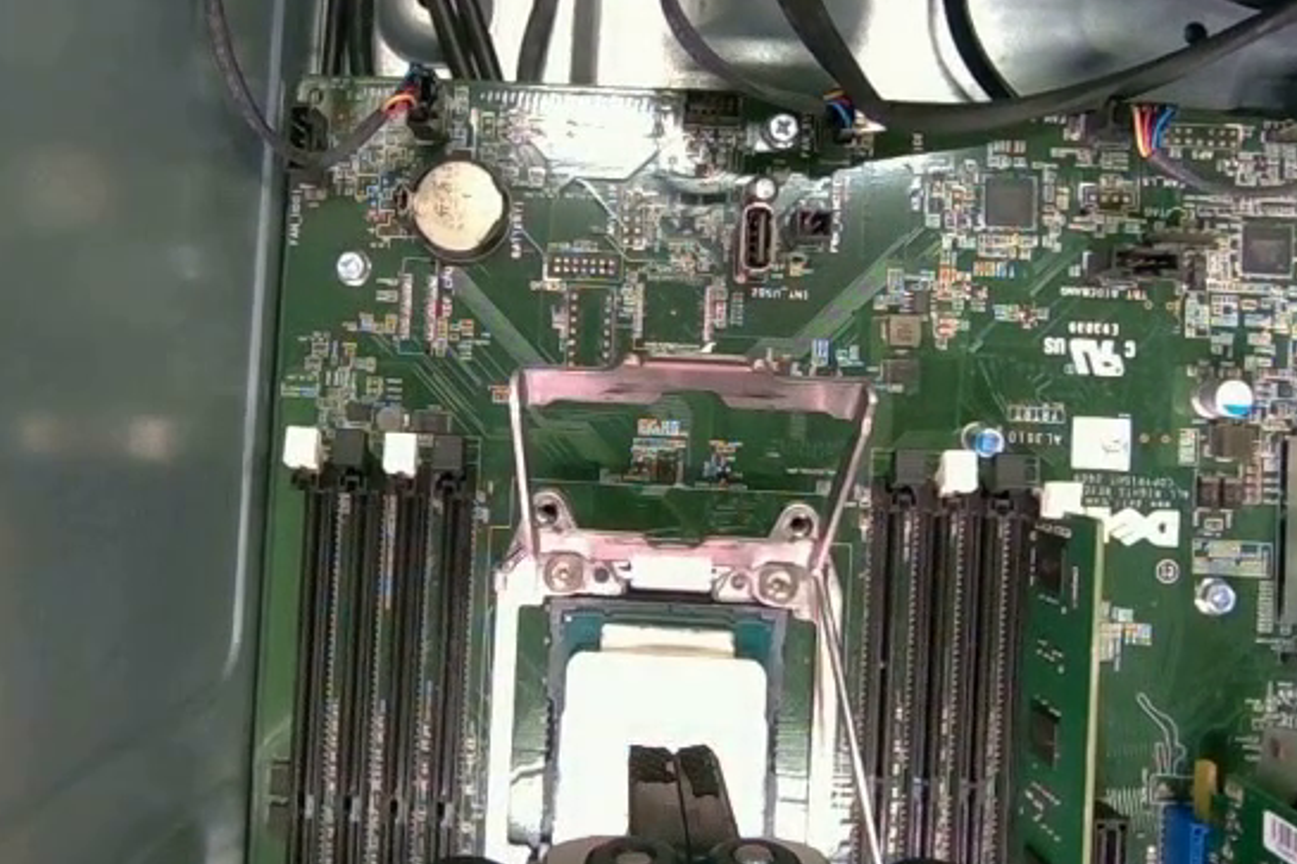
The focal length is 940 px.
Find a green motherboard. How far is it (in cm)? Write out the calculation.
Pixel: (1086, 351)
Edges: (270, 512), (1283, 512)
Size in pixels = 1283 - 270 = 1013 px
True size: about 22.5 cm
Depth = focal length * true size / size in pixels = 940 * 22.5 / 1013 = 20.9 cm
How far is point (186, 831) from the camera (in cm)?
18.6
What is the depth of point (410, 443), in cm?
19.2
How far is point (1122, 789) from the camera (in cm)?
20.5
